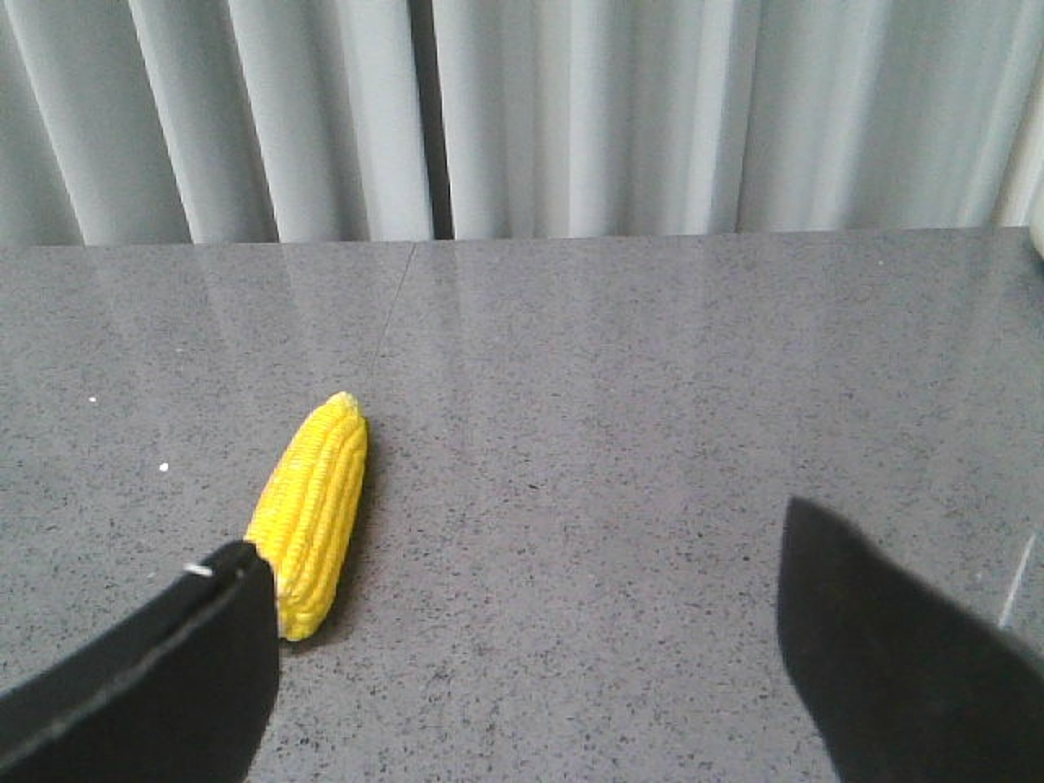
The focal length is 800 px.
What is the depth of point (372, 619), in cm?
40.0
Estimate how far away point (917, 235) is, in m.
0.75
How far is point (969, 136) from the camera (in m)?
0.74
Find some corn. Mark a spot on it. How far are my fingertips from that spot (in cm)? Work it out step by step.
Where the fingertips would meet: at (537, 592), depth: about 11.7 cm
Corn: at (302, 521), depth: about 39.3 cm
Ahead = object depth - fingertip depth = 39.3 - 11.7 = 27.6 cm
Right of the fingertips: about -10.8 cm
Down from the fingertips: about 4.1 cm
Distance = sqrt(ahead^2 + right^2 + down^2) = sqrt(27.6^2 + (-10.8)^2 + 4.1^2) = 29.9 cm
